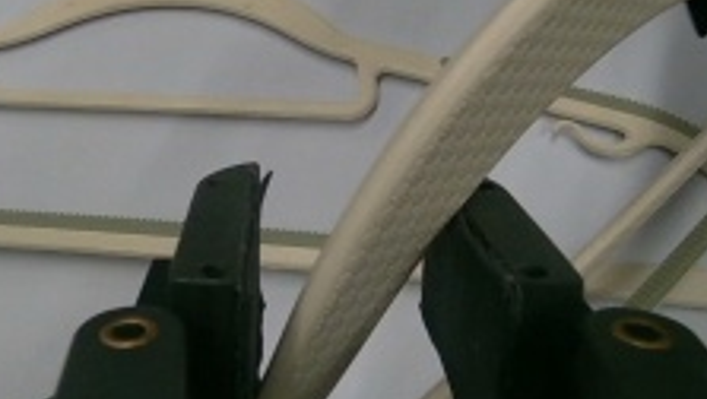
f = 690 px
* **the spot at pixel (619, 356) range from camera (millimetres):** 71
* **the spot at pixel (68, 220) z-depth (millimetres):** 215
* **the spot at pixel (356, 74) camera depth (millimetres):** 250
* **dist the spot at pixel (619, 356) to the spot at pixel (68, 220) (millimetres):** 186
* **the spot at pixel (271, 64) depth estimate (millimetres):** 251
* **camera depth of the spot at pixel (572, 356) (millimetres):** 77
